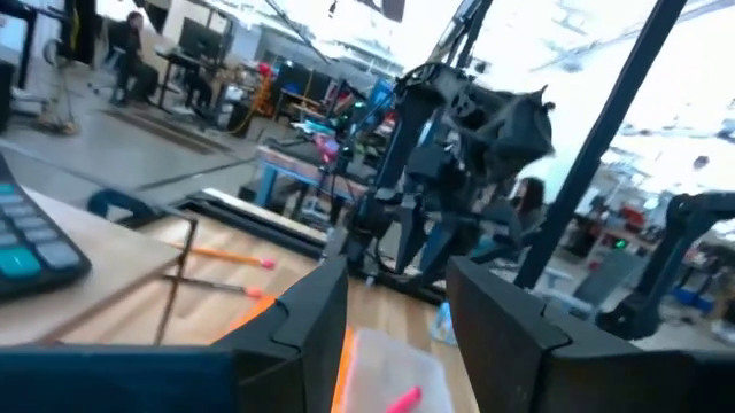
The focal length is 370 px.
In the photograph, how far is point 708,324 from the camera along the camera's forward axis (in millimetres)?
4520

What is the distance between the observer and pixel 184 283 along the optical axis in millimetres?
545

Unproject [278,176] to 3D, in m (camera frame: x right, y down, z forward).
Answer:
(-0.517, -0.193, 2.102)

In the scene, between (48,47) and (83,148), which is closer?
(83,148)

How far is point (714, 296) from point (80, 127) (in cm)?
741.0

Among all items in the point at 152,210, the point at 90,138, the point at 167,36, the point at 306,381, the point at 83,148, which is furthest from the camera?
the point at 167,36

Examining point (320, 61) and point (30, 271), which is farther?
point (320, 61)

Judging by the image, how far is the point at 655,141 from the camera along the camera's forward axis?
466.8 cm

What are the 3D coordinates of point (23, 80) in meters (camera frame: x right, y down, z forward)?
(-3.310, -1.238, 3.522)

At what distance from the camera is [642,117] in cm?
464.9

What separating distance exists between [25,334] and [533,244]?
30.82 inches

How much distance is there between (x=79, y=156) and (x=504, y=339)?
12.741 ft

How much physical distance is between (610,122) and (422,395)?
621mm

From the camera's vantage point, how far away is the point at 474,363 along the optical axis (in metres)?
0.085

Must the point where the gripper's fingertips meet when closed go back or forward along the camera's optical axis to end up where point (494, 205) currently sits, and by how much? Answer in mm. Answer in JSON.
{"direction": "forward", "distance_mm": 312}

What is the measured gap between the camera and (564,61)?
4.914 meters

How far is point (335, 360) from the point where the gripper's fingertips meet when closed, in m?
0.033

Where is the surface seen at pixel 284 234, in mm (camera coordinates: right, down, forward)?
(-191, 54, 828)

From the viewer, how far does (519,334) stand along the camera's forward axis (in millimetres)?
65

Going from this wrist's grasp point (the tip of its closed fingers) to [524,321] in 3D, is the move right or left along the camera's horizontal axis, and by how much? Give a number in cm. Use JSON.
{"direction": "right", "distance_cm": 1.8}

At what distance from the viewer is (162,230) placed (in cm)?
66.7

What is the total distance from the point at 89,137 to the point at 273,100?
87.56 inches

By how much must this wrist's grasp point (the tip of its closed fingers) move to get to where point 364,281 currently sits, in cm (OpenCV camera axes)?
(-2.2, 13.3, 68.4)

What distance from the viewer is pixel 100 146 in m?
3.448

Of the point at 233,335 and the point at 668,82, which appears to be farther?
the point at 668,82

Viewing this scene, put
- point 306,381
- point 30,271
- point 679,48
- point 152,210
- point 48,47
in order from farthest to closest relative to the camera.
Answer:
point 679,48
point 48,47
point 152,210
point 30,271
point 306,381

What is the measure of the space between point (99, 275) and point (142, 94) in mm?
5595
